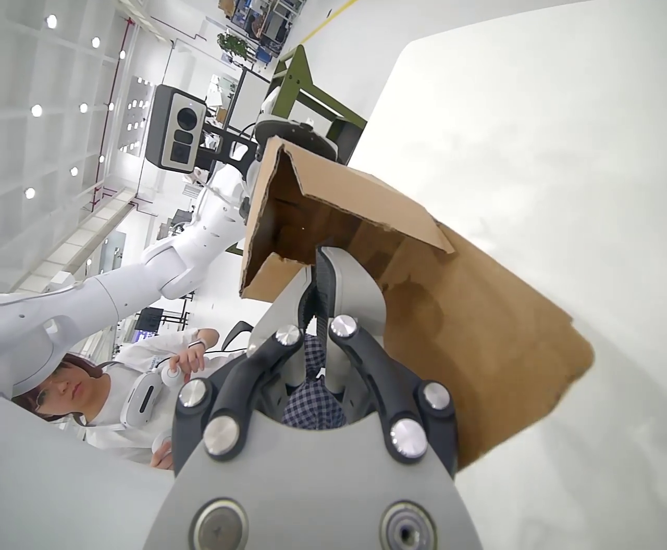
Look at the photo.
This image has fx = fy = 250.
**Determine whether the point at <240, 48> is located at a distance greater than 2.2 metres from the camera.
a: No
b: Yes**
b

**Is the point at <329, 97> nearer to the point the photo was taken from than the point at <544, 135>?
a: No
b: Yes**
a

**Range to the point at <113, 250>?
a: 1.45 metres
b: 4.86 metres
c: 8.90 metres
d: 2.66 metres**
b

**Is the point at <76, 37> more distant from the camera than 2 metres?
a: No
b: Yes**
b

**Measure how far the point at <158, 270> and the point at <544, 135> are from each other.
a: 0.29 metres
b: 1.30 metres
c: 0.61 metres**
c

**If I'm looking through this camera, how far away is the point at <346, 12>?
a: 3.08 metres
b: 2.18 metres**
b

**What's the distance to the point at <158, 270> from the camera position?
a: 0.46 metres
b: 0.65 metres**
a

